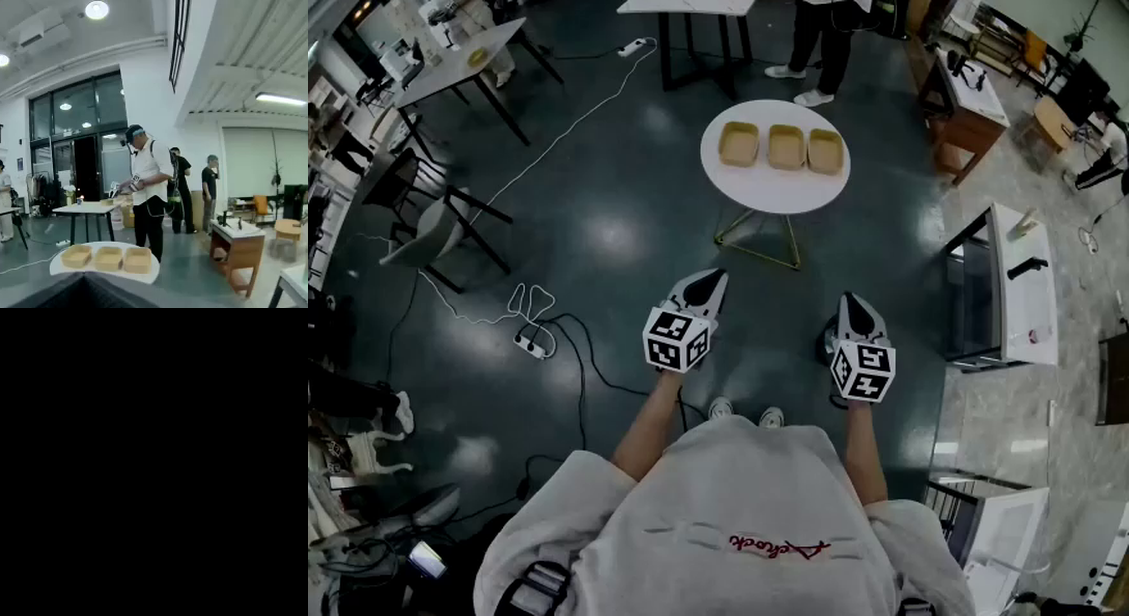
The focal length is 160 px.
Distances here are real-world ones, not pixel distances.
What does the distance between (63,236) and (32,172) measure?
312.7 centimetres

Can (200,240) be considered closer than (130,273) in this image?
No

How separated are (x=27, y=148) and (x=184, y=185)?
190.66 inches

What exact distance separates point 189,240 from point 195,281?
1.175 meters

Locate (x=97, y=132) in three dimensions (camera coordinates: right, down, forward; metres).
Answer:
(-1.565, -0.682, 4.449)

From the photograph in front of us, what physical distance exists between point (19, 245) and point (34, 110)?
15.970 ft

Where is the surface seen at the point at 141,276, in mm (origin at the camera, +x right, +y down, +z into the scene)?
(-11, 460, 502)

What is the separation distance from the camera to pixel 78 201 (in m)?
1.828

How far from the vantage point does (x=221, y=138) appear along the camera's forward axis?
4.343 metres

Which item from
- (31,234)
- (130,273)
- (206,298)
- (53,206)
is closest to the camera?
(130,273)

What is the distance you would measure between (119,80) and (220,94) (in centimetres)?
294.4

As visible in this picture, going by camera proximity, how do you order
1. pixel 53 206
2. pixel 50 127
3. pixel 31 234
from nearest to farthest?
pixel 31 234 < pixel 53 206 < pixel 50 127

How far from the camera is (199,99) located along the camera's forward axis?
361.1cm

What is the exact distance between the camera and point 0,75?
379.3cm

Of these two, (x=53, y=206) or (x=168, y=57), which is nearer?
(x=53, y=206)

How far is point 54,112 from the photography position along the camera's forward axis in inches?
183.12

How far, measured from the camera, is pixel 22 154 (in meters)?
3.941

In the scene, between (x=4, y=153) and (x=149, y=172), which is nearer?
(x=149, y=172)

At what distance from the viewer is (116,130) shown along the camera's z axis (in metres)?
4.512

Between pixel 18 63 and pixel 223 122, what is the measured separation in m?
6.282

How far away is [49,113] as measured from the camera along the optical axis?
15.116ft

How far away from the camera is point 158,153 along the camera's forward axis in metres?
1.590

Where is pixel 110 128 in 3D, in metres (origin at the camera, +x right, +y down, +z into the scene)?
(-1.193, -0.742, 4.478)
